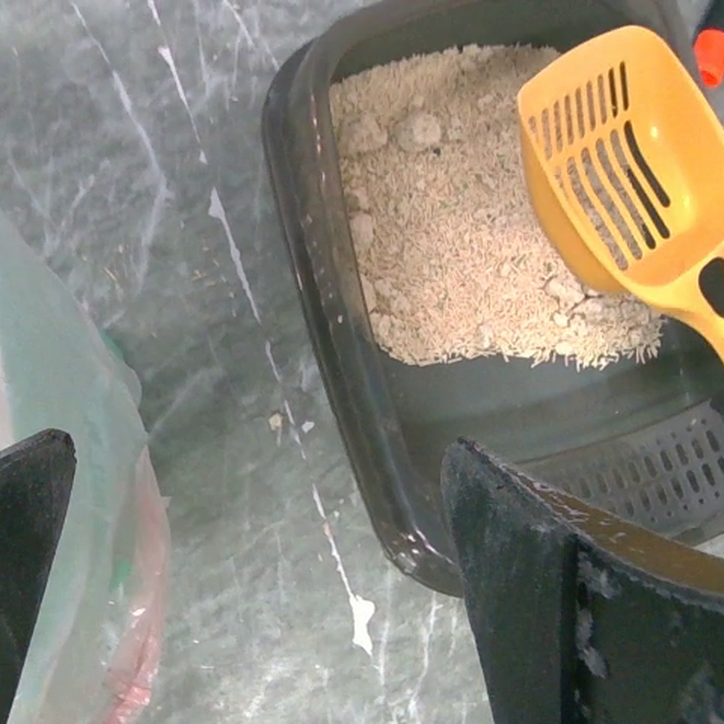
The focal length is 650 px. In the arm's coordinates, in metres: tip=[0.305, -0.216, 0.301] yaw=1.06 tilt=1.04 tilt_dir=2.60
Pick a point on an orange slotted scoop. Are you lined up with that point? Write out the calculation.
Orange slotted scoop: at (635, 174)
Spot straight below the gripper: (250, 459)
Offset right in the image: about 0.182 m
Offset up in the image: about 0.135 m
Image right, in the arm's axes = (cos(yaw), sin(yaw)) = (cos(1.06), sin(1.06)) = (0.489, 0.872)
Image up, in the arm's axes = (-sin(yaw), cos(yaw)) = (-0.872, 0.489)
Move = offset right * image right + offset up * image up = 0.182 * (0.489, 0.872) + 0.135 * (-0.872, 0.489) = (-0.029, 0.225) m
Goal = tip + move = (0.305, -0.216) + (-0.029, 0.225) = (0.276, 0.009) m
Length of the move = sqrt((-0.029)^2 + 0.225^2) = 0.227 m
Lined up (within 0.02 m)? 0.227 >= 0.02, so no
